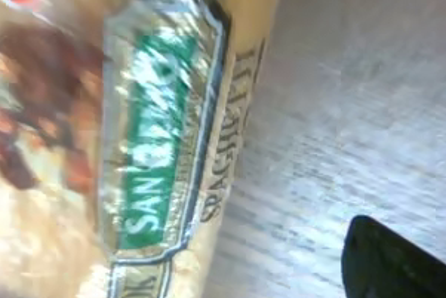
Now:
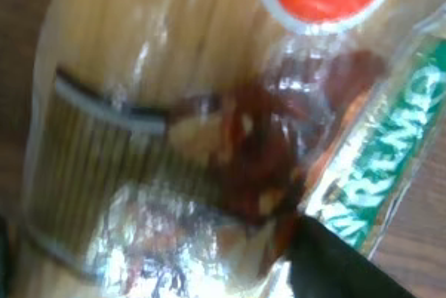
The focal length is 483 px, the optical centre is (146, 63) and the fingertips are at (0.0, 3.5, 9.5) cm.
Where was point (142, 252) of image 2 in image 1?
out of view
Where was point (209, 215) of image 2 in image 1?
[20, 119]
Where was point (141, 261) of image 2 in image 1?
out of view
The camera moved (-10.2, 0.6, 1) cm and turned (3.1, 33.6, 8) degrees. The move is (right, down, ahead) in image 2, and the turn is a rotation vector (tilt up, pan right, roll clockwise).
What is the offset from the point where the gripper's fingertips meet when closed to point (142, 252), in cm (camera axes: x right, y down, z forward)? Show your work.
Match in image 1: out of view, so can't triangulate
Estimated depth ≈ 7.6 cm
Right of the camera = (x − centre x) × depth / focal length = (142 − 146) × 7.6 / 483 = -0.1 cm
Down from the camera = (y − centre y) × depth / focal length = (252 − 63) × 7.6 / 483 = 3.0 cm
Offset = (right, down, depth) − fingertips = (-0.1, 3.0, 7.6) − (0.0, 3.5, 9.5) = (-0.1, -0.5, -1.9) cm
Would the fingertips close on that exact spot? maybe
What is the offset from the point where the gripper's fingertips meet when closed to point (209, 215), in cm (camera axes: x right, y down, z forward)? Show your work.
Match in image 1: (20, 119)
Lens distortion: small
With the camera's turn undone = (20, 119) rotated by (-3.1, -33.6, -8) degrees = (-379, 229)
Disparity in x = -379 − 209 = -588 px
Pixels from centre = -379 − 146 = -525 px
Depth = (focal length × move right − pixels from centre × move ahead) / disparity = (483 × (-10.2) − (-525) × 1) / (-588) = (-4926.6 − (-525)) / (-588) = -4401.6 / (-588) = 7.5 cm
Right of the camera = (x − centre x) × depth / focal length = (209 − 146) × 7.5 / 483 = 1.0 cm
Down from the camera = (y − centre y) × depth / focal length = (215 − 63) × 7.5 / 483 = 2.4 cm
Offset = (right, down, depth) − fingertips = (1.0, 2.4, 7.5) − (0.0, 3.5, 9.5) = (1.0, -1.1, -2.0) cm
Would the fingertips close on that exact spot? no
